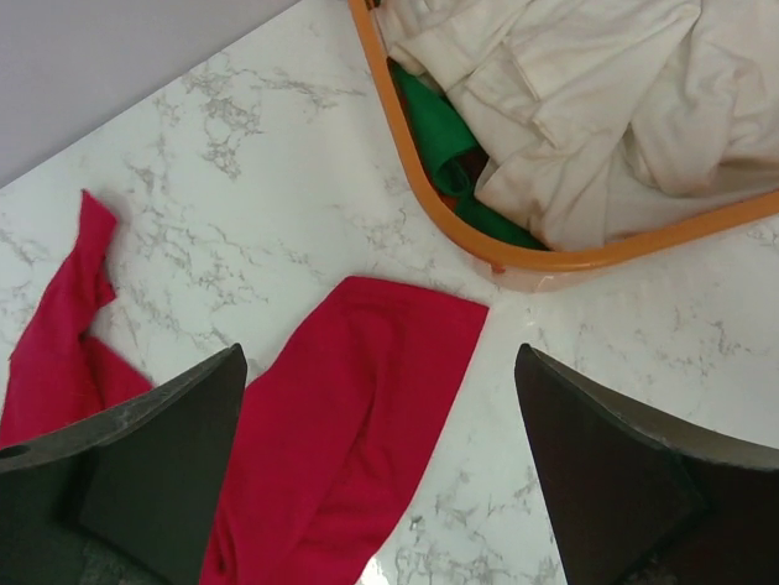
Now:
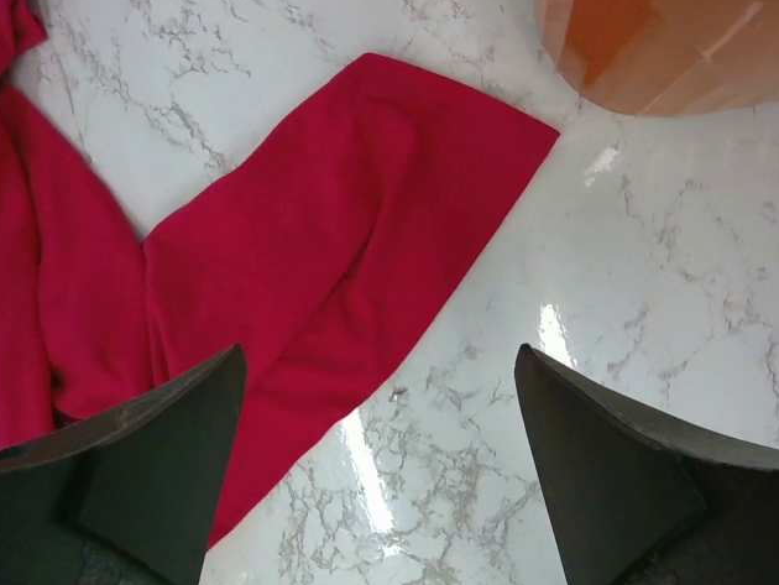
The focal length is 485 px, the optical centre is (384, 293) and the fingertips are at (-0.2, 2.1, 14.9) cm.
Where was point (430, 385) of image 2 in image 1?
[439, 509]
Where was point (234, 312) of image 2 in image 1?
[277, 481]
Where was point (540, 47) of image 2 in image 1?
[462, 255]
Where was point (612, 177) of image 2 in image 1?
[532, 330]
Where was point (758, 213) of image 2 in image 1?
[633, 338]
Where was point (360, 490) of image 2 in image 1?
out of view
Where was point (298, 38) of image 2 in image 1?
[299, 272]
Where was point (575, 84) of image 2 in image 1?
[489, 276]
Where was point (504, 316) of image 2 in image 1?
[482, 444]
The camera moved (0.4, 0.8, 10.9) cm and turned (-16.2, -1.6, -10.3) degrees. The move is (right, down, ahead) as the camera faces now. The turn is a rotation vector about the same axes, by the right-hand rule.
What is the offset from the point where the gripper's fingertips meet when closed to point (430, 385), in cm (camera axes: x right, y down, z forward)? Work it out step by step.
In image 1: (439, 509)
Lens distortion: small, but the point shifts too little to triangulate reliably
Depth ~ 28.4 cm
Right of the camera = (x - centre x) * depth / focal length = (430 - 384) * 28.4 / 485 = 2.7 cm
Down from the camera = (y - centre y) * depth / focal length = (385 - 293) * 28.4 / 485 = 5.4 cm
Offset = (right, down, depth) - fingertips = (2.7, 5.4, 28.4) - (-0.2, 2.1, 14.9) = (2.9, 3.3, 13.5) cm
Would the fingertips close on that exact spot? no
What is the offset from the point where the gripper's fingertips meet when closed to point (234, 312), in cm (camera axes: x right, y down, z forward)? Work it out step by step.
In image 1: (277, 481)
Lens distortion: small
Without the rotation = (277, 481) rotated by (16.2, 1.6, 10.3) degrees = (279, 316)
Disparity in x = 279 - 234 = 45 px
Pixels from centre = 279 - 384 = -105 px
Depth = (focal length * move right - pixels from centre * move ahead) / disparity = (485 * 0.4 - (-105) * 10.9) / 45 = (194 - (-1144.5)) / 45 = 1338.5 / 45 = 29.7 cm
Right of the camera = (x - centre x) * depth / focal length = (234 - 384) * 29.7 / 485 = -9.2 cm
Down from the camera = (y - centre y) * depth / focal length = (312 - 293) * 29.7 / 485 = 1.2 cm
Offset = (right, down, depth) - fingertips = (-9.2, 1.2, 29.7) - (-0.2, 2.1, 14.9) = (-9.0, -0.9, 14.8) cm
Would the fingertips close on that exact spot? no
